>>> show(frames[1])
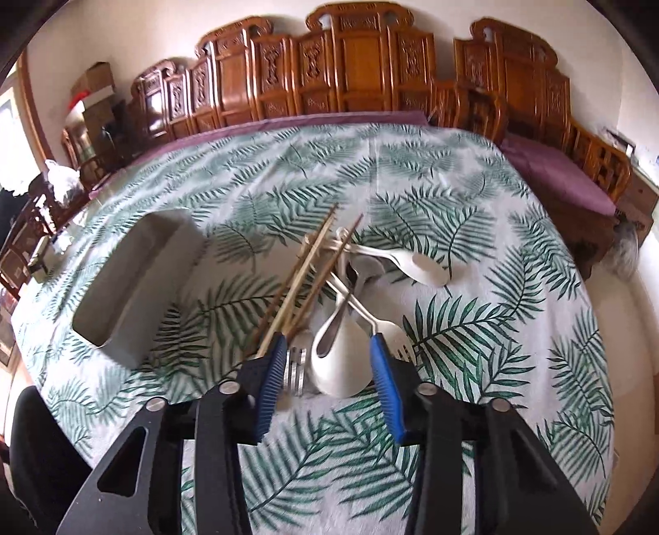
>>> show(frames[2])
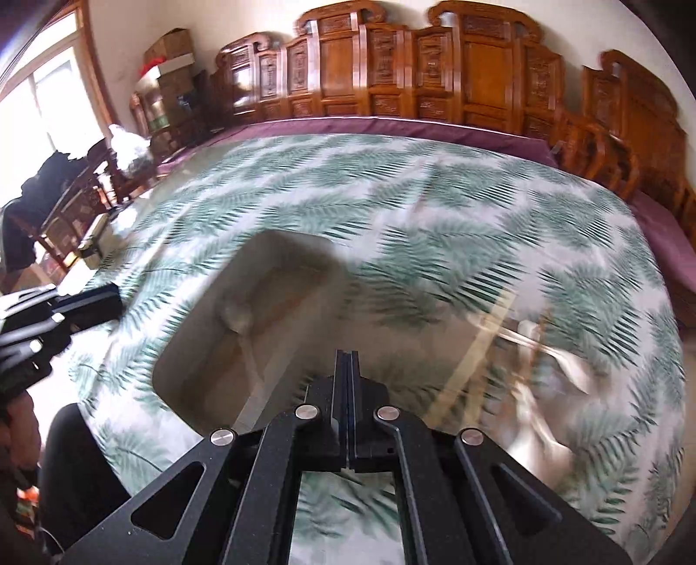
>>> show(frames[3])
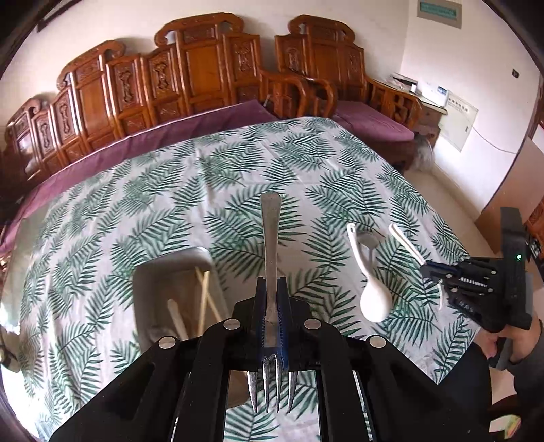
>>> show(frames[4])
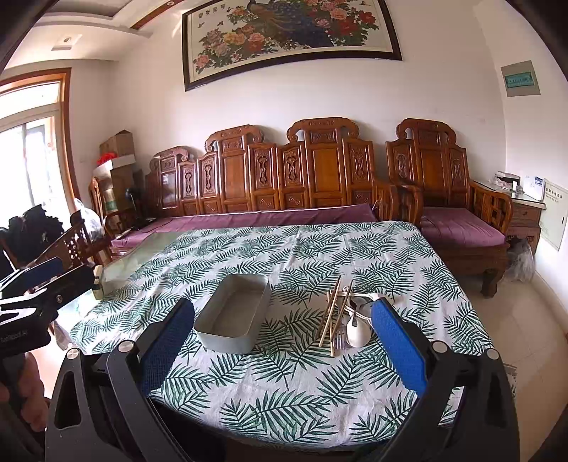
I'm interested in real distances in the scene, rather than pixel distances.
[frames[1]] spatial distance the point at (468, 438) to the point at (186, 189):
571 mm
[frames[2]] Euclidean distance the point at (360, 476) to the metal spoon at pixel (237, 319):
188 mm
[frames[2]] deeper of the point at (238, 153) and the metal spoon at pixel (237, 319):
the point at (238, 153)
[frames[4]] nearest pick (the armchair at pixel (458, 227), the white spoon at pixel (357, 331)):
the white spoon
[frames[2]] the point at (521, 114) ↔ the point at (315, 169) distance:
987 mm
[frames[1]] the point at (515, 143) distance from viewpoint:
711 mm
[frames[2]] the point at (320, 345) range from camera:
250 mm
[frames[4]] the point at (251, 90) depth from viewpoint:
1424 mm
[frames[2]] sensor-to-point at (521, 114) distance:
761 mm
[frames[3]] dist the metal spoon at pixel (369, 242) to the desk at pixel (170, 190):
426 mm
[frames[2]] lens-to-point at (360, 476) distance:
172 mm
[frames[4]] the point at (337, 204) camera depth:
1520 mm
